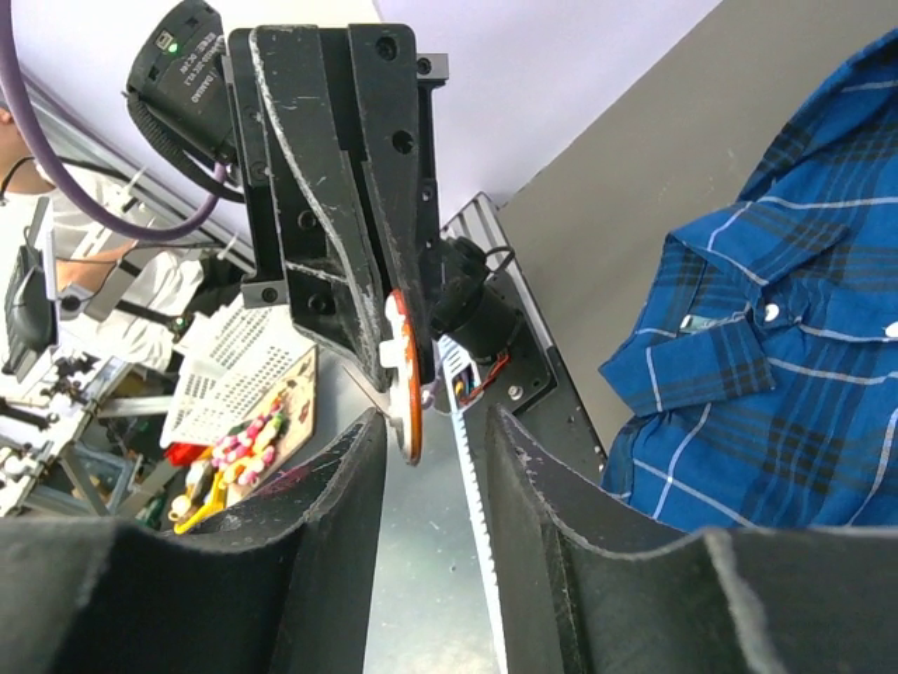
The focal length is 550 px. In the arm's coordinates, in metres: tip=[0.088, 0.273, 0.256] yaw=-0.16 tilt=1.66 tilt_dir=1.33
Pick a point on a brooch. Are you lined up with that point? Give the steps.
Brooch: at (409, 386)
Going straight down, the gripper lands at: (435, 416)
Error right in the picture ≈ 0.008 m, ignoring height (the point only appears left of the landing spot because of the viewpoint)
Error up in the picture ≈ -0.006 m, ignoring height (the point only appears above the landing spot because of the viewpoint)
Picture right, in the arm's axes = (cos(yaw), sin(yaw)) = (cos(-0.16), sin(-0.16)) = (0.987, -0.159)
Picture up, in the arm's axes = (-sin(yaw), cos(yaw)) = (0.159, 0.987)
Move = error right × picture right + error up × picture up = 0.008 × (0.987, -0.159) + (-0.006) × (0.159, 0.987) = (0.007, -0.007) m
Target = tip + move = (0.088, 0.273) + (0.007, -0.007) = (0.095, 0.266) m
Length of the move = √(0.007² + (-0.007)²) = 0.010 m
Lined up (within 0.02 m)? 0.010 < 0.02, so yes
